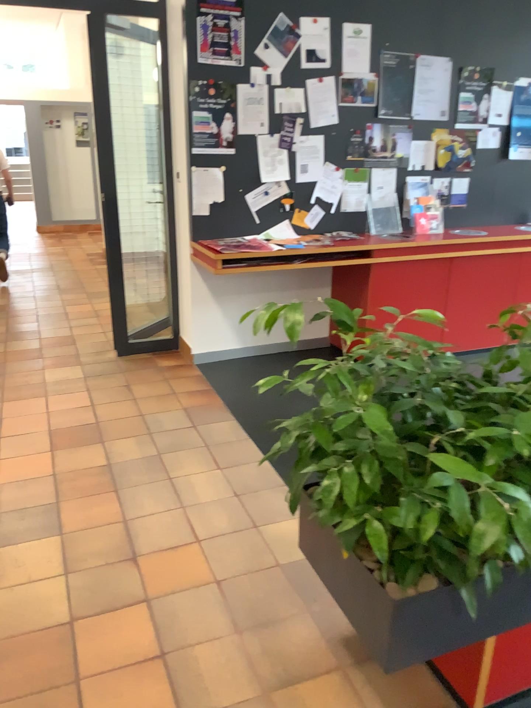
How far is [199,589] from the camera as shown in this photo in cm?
209

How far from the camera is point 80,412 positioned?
137 inches

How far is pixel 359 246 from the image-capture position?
395 cm

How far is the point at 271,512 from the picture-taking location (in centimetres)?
255

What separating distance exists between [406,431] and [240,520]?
1.20m

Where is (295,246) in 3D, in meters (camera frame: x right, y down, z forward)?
(0.21, -0.66, 3.91)

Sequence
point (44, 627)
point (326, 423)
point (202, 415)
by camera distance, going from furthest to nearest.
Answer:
point (202, 415), point (44, 627), point (326, 423)

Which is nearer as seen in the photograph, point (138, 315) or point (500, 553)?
point (500, 553)

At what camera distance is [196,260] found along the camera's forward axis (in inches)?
151

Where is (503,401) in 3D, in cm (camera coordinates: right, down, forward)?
(69, 16, 170)

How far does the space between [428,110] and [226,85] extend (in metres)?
1.56

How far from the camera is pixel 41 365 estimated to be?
13.8ft

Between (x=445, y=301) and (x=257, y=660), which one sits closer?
(x=257, y=660)

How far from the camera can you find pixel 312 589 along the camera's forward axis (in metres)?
2.07

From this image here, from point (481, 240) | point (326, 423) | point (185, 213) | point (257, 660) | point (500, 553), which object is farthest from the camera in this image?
point (481, 240)

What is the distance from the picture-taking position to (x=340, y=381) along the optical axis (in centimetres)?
155

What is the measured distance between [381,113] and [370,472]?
3.50 metres

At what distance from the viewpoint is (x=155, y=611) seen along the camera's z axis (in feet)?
6.51

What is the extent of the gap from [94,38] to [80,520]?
296 centimetres

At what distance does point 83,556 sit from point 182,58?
2.88 meters

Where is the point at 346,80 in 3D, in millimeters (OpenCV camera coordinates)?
(552, -1804, 3992)

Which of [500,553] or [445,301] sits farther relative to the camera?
[445,301]

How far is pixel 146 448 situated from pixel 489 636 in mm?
1974
